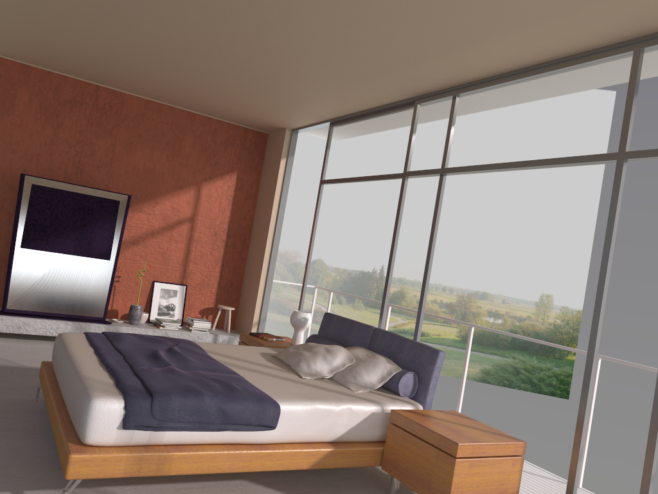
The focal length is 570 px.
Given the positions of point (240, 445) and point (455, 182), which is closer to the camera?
point (240, 445)

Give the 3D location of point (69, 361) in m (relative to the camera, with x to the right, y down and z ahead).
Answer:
(-1.63, 0.72, 3.59)

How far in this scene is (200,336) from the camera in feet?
24.1

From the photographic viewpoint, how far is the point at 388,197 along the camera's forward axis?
24496mm

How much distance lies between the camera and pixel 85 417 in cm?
287

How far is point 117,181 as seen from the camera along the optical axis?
7.28 m

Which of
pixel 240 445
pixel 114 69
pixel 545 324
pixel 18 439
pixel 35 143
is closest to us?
pixel 240 445

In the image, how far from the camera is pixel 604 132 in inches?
917

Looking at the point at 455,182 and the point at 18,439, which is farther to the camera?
the point at 455,182

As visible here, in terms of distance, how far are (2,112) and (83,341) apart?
3851 millimetres

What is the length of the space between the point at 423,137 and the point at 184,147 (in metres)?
18.1

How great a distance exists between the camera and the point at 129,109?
7297mm

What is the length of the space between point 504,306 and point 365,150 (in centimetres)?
878

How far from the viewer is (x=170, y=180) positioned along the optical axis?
300 inches

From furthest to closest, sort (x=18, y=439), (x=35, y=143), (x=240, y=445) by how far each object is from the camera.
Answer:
(x=35, y=143), (x=18, y=439), (x=240, y=445)

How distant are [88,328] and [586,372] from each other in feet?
17.7

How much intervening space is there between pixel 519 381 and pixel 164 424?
73.8 ft

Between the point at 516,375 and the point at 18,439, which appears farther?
the point at 516,375

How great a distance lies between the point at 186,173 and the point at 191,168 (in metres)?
0.11

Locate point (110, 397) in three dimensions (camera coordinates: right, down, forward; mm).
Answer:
(-1125, 775, 2931)

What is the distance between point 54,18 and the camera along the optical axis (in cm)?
506

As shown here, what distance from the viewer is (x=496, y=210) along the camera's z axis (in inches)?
936

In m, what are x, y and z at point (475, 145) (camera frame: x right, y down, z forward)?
(6.17, -4.27, 24.06)
